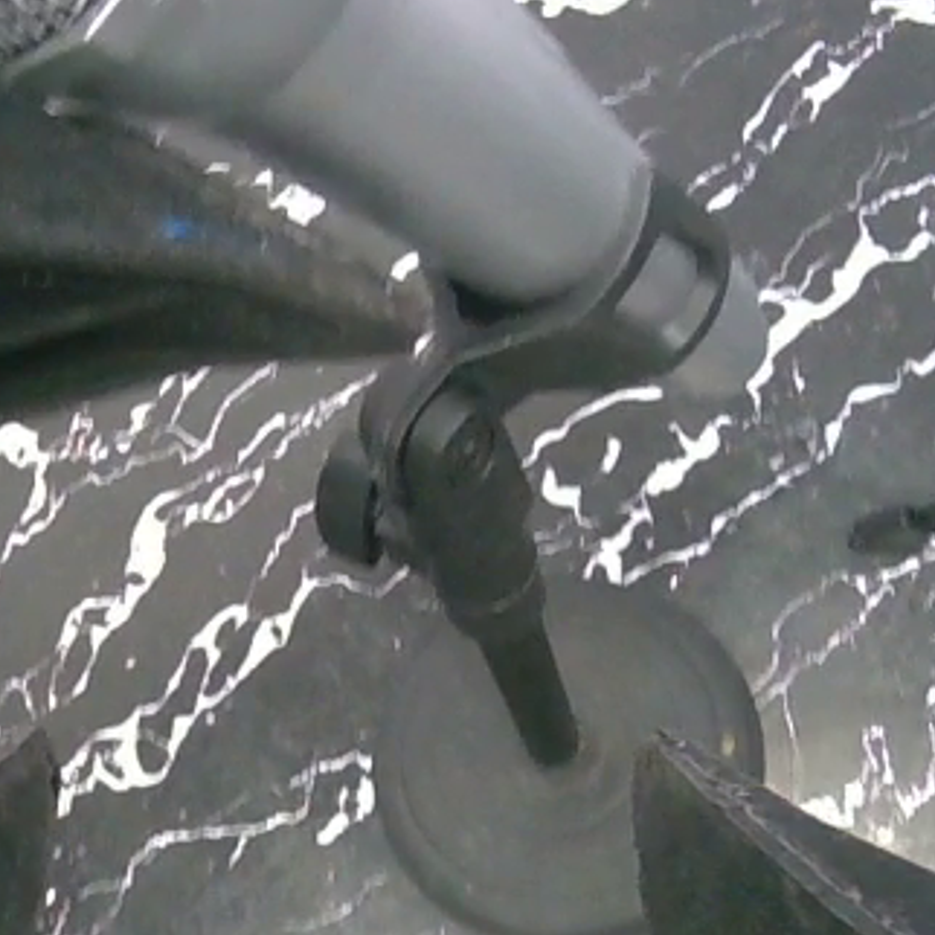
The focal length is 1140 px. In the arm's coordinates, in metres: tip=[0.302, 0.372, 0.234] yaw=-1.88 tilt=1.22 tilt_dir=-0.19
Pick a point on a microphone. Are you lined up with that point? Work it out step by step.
Microphone: at (344, 39)
Going straight down, the gripper lands at: (567, 901)
Error right in the image ~ 0.021 m (measured in the arm's xy plane; from this camera angle, the point appears left of the landing spot)
Error up in the image ~ 0.055 m
Image right, in the arm's axes = (cos(yaw), sin(yaw)) = (cos(-1.88), sin(-1.88)) = (-0.304, -0.953)
Image up, in the arm's axes = (-sin(yaw), cos(yaw)) = (0.953, -0.304)
Move = error right * image right + error up * image up = 0.021 * (-0.304, -0.953) + 0.055 * (0.953, -0.304) = (0.046, -0.037) m
New position = tip + move = (0.302, 0.372) + (0.046, -0.037) = (0.348, 0.335) m
Length of the move = sqrt(0.046**2 + (-0.037)**2) = 0.059 m
Lined up (within 0.02 m)? 0.059 >= 0.02, so no
